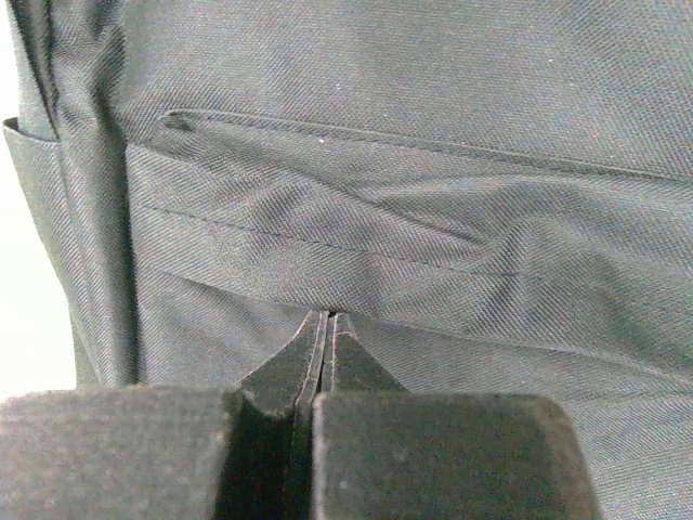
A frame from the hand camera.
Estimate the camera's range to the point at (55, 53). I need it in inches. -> About 5.7 in.
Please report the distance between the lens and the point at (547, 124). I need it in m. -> About 0.129 m.
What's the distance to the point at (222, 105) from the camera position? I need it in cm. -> About 14.5 cm.
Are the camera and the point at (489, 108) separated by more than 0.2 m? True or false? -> False.
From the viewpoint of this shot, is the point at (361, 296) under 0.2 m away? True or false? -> True.
